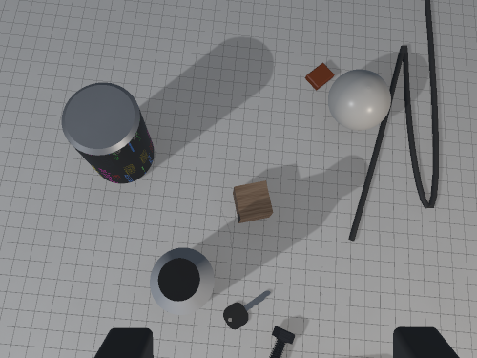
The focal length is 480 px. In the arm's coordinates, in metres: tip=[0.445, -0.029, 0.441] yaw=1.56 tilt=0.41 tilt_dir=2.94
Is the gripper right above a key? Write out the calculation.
Key: at (241, 311)
Spot straight below the gripper: (225, 306)
Gap right in the image ≈ 0.016 m
Gap up in the image ≈ -0.004 m
Image right, in the arm's axes = (cos(yaw), sin(yaw)) = (cos(1.56), sin(1.56)) = (0.011, 1.000)
Image up, in the arm's axes = (-sin(yaw), cos(yaw)) = (-1.000, 0.011)
Move = gap right · image right + gap up · image up = 0.016 · (0.011, 1.000) + (-0.004) · (-1.000, 0.011) = (0.004, 0.016) m
New position = tip + move = (0.445, -0.029) + (0.004, 0.016) = (0.449, -0.013) m
Distance to move = √(0.004² + 0.016²) = 0.016 m
Lined up (within 0.02 m)? 0.016 < 0.02, so yes
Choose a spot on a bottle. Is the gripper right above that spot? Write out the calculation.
Bottle: at (181, 281)
Spot straight below the gripper: (225, 306)
Gap right in the image ≈ -0.036 m
Gap up in the image ≈ 0.023 m
Image right, in the arm's axes = (cos(yaw), sin(yaw)) = (cos(1.56), sin(1.56)) = (0.011, 1.000)
Image up, in the arm's axes = (-sin(yaw), cos(yaw)) = (-1.000, 0.011)
Move = gap right · image right + gap up · image up = -0.036 · (0.011, 1.000) + 0.023 · (-1.000, 0.011) = (-0.023, -0.036) m
New position = tip + move = (0.445, -0.029) + (-0.023, -0.036) = (0.422, -0.065) m
Distance to move = √((-0.023)² + (-0.036)²) = 0.043 m
Lined up (within 0.02 m)? 0.043 ≥ 0.02, so no
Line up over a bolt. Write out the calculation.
Bolt: at (280, 342)
Spot straight below the gripper: (225, 306)
Gap right in the image ≈ 0.052 m
Gap up in the image ≈ -0.031 m
Image right, in the arm's axes = (cos(yaw), sin(yaw)) = (cos(1.56), sin(1.56)) = (0.011, 1.000)
Image up, in the arm's axes = (-sin(yaw), cos(yaw)) = (-1.000, 0.011)
Move = gap right · image right + gap up · image up = 0.052 · (0.011, 1.000) + (-0.031) · (-1.000, 0.011) = (0.032, 0.052) m
New position = tip + move = (0.445, -0.029) + (0.032, 0.052) = (0.477, 0.023) m
Distance to move = √(0.032² + 0.052²) = 0.061 m
Already lined up (within 0.02 m)? 0.061 ≥ 0.02, so no
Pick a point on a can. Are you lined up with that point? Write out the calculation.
Can: at (109, 132)
Spot straight below the gripper: (225, 306)
Gap right in the image ≈ -0.103 m
Gap up in the image ≈ 0.142 m
Image right, in the arm's axes = (cos(yaw), sin(yaw)) = (cos(1.56), sin(1.56)) = (0.011, 1.000)
Image up, in the arm's axes = (-sin(yaw), cos(yaw)) = (-1.000, 0.011)
Move = gap right · image right + gap up · image up = -0.103 · (0.011, 1.000) + 0.142 · (-1.000, 0.011) = (-0.143, -0.101) m
New position = tip + move = (0.445, -0.029) + (-0.143, -0.101) = (0.302, -0.130) m
Distance to move = √((-0.143)² + (-0.101)²) = 0.175 m
Lined up (within 0.02 m)? 0.175 ≥ 0.02, so no
